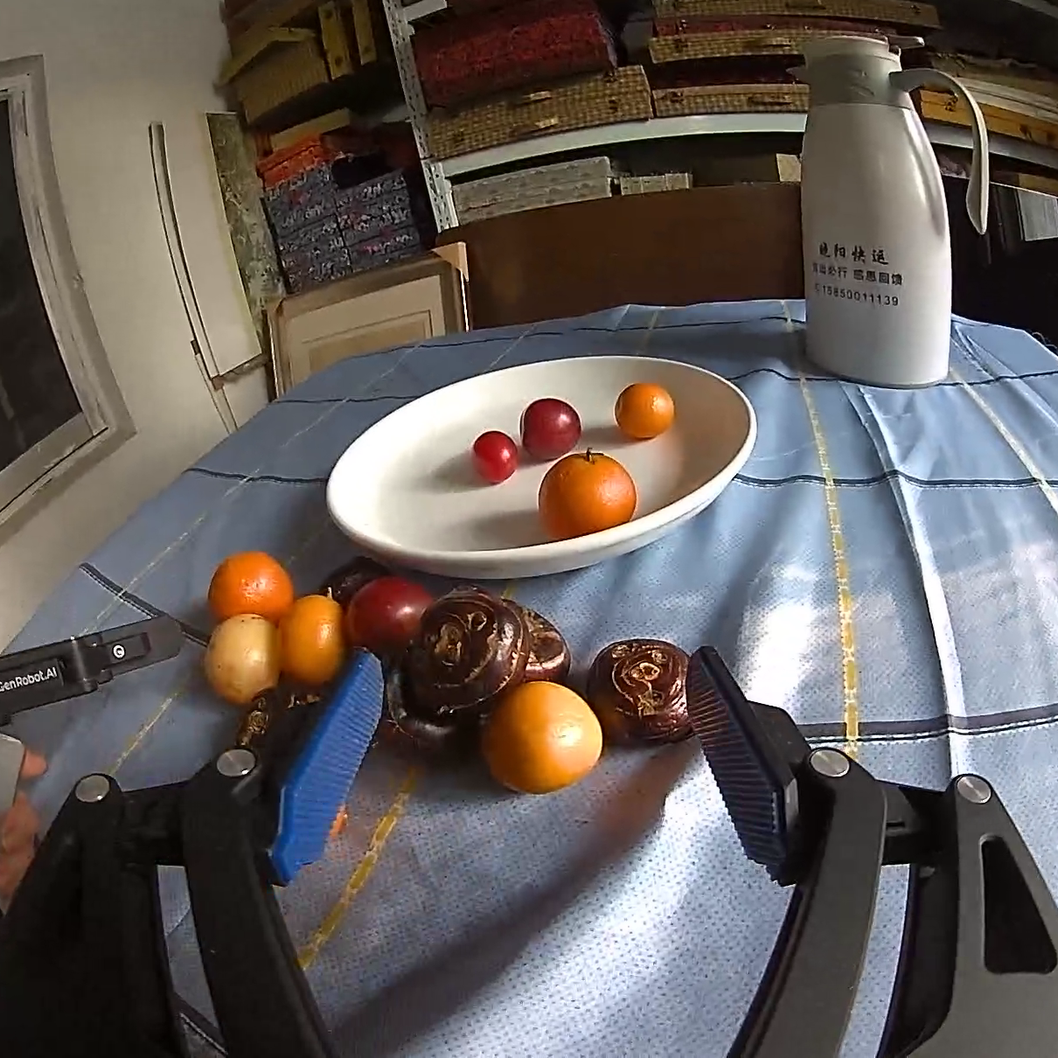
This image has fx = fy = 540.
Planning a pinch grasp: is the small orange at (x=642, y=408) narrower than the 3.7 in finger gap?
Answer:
Yes
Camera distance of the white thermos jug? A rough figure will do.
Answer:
12 in
